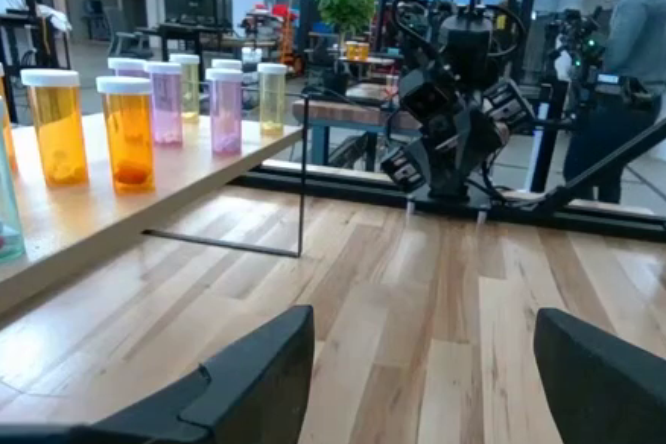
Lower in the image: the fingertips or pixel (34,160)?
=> the fingertips
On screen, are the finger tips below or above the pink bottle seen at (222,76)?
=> below
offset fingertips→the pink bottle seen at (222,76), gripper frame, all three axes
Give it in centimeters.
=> left 13 centimetres, up 5 centimetres, forward 28 centimetres
